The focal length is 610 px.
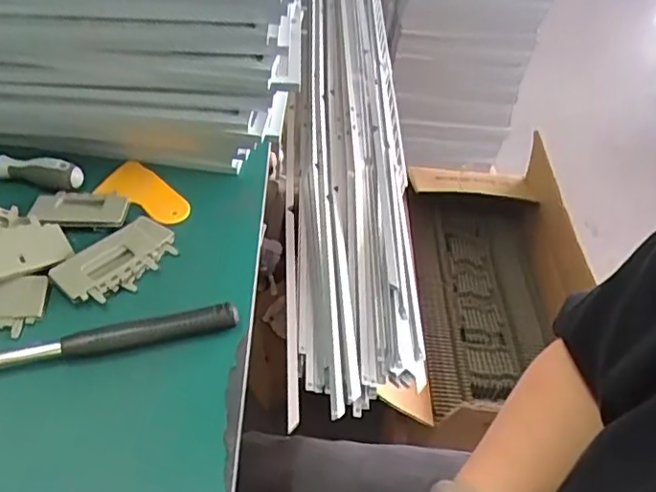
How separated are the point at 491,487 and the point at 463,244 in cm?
87.1

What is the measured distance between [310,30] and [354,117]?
0.61 meters

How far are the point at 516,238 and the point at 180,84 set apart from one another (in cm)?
86.8

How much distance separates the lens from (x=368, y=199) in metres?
0.88

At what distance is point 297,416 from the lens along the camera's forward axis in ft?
2.12

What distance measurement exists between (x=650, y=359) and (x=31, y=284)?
43.8cm

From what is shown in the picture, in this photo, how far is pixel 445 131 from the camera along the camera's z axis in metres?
1.82

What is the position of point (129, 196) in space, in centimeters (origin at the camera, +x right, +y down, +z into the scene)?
(-19.1, -4.8, 57.3)

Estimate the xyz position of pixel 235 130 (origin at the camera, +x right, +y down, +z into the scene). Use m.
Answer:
(-0.083, -0.104, 0.538)

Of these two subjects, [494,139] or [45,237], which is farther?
[494,139]

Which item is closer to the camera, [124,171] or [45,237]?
[45,237]

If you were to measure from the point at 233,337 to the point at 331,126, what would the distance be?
2.069 ft

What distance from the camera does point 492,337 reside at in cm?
106.9

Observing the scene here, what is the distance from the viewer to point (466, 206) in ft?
3.94

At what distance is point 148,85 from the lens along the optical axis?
495mm

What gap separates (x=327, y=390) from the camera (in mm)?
684

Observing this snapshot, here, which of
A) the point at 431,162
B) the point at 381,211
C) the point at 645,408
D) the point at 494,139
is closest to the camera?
the point at 645,408

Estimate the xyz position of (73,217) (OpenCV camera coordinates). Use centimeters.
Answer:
(-23.5, -2.6, 54.4)

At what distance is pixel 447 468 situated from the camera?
22.93 inches

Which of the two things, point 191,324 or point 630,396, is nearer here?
point 630,396

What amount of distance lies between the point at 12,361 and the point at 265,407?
0.90 meters

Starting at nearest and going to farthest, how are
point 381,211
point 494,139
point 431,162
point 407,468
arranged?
point 407,468 < point 381,211 < point 494,139 < point 431,162

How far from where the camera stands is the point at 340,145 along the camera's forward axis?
0.98 meters
